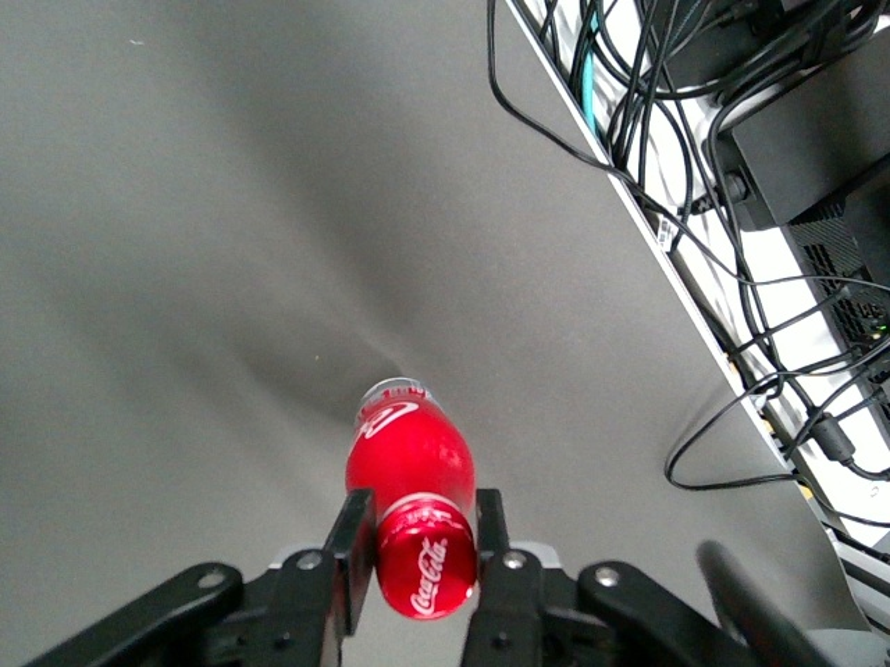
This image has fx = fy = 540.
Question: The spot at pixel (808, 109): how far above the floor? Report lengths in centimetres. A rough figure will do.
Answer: The spot at pixel (808, 109) is 3 centimetres above the floor.

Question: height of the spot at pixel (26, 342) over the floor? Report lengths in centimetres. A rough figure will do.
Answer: The spot at pixel (26, 342) is 0 centimetres above the floor.

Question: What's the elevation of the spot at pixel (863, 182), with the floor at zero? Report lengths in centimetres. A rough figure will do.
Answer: Measured up from the floor, the spot at pixel (863, 182) is at 4 centimetres.

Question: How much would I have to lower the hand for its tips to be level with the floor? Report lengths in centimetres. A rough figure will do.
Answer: To bring its tips level with the floor, the hand must descend 21 centimetres.

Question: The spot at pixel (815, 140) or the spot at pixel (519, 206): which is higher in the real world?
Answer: The one that's higher is the spot at pixel (815, 140).

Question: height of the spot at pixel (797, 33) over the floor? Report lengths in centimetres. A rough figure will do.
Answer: Relative to the floor, the height of the spot at pixel (797, 33) is 3 centimetres.

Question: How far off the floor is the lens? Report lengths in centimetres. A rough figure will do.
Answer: The lens's height over the floor is 36 centimetres.

